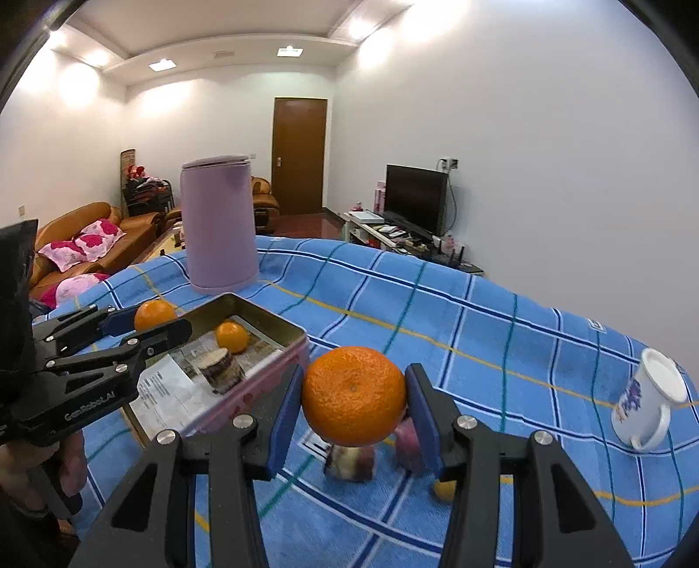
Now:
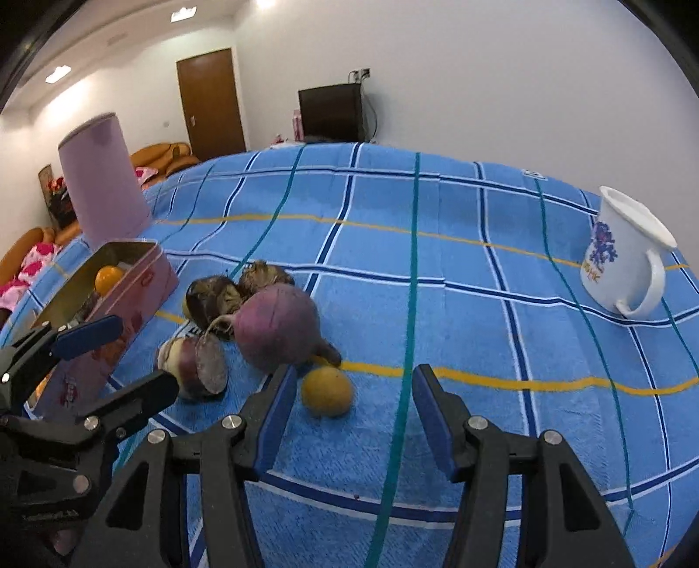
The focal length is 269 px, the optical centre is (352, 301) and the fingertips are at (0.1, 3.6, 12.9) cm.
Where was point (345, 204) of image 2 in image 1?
[455, 333]
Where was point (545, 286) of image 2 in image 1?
[586, 425]
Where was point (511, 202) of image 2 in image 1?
[576, 353]
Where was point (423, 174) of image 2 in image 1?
[518, 319]
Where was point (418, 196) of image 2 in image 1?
[511, 338]
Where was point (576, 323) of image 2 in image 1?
[600, 454]
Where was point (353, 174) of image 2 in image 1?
[465, 306]
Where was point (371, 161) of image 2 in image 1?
[480, 297]
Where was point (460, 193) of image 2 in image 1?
[542, 340]
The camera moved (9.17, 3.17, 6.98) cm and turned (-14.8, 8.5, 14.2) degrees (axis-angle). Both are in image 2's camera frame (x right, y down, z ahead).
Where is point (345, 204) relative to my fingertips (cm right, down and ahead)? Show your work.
Match in image 1: (455, 333)
Lens distortion: too large to triangulate
Estimated depth ≈ 29.2 cm
Right of the camera ≈ -0.8 cm
Down from the camera ≈ -10.9 cm
Offset = (right, down, depth) - fingertips = (-0.8, -10.9, 29.2) - (0.1, 3.6, 12.9) = (-0.9, -14.5, 16.3) cm
If I closed now, would that point be between the fingertips? no
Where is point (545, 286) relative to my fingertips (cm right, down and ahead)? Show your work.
Match in image 1: (586, 425)
Lens distortion: too large to triangulate
Estimated depth ≈ 19.4 cm
Right of the camera ≈ 17.2 cm
Down from the camera ≈ -1.3 cm
Offset = (right, down, depth) - fingertips = (17.2, -1.3, 19.4) - (0.1, 3.6, 12.9) = (17.1, -4.9, 6.5) cm
If I closed now, would that point be between the fingertips? no
